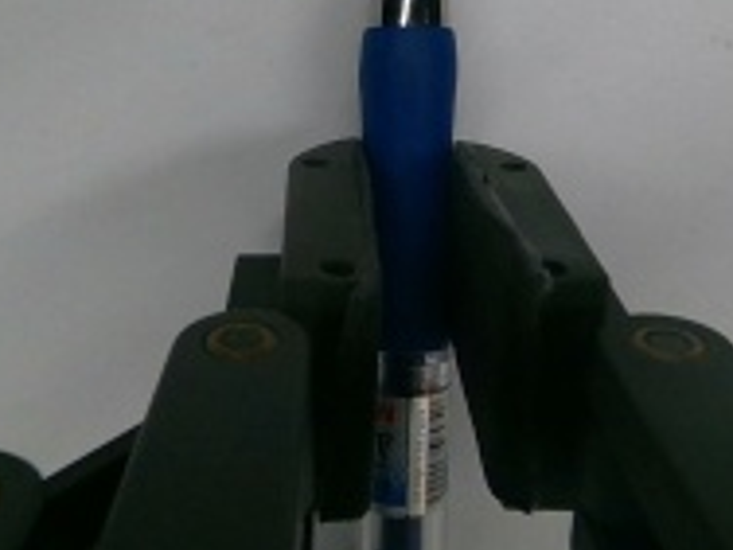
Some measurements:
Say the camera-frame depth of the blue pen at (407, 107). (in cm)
~8.9 cm.
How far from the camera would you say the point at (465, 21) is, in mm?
~108 mm.
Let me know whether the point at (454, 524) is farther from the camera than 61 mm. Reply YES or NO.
YES.
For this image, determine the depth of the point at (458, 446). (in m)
~0.116 m.
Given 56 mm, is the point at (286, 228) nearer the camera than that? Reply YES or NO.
NO.
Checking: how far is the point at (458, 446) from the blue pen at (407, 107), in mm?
~49 mm.
